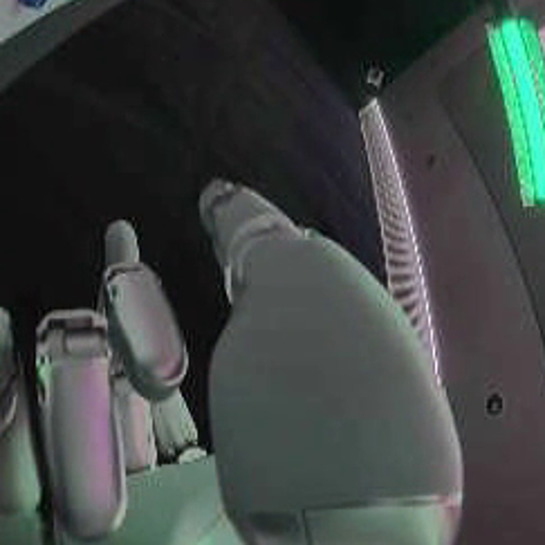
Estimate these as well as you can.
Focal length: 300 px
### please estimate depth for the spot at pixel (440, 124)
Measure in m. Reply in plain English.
The camera is 2.41 meters from the spot at pixel (440, 124).

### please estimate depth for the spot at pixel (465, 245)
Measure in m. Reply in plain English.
The camera is 1.88 meters from the spot at pixel (465, 245).

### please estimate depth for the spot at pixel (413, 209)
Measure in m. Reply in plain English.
The camera is 2.38 meters from the spot at pixel (413, 209).

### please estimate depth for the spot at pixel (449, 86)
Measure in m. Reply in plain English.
The camera is 2.44 meters from the spot at pixel (449, 86).

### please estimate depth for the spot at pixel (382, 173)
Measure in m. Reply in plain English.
The camera is 2.86 meters from the spot at pixel (382, 173).

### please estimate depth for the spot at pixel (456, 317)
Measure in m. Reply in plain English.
The camera is 1.76 meters from the spot at pixel (456, 317).

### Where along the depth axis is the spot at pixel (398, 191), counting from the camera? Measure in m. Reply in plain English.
Its depth is about 2.60 meters.

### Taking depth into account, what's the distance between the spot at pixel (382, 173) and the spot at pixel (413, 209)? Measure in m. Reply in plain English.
It's about 0.60 meters.

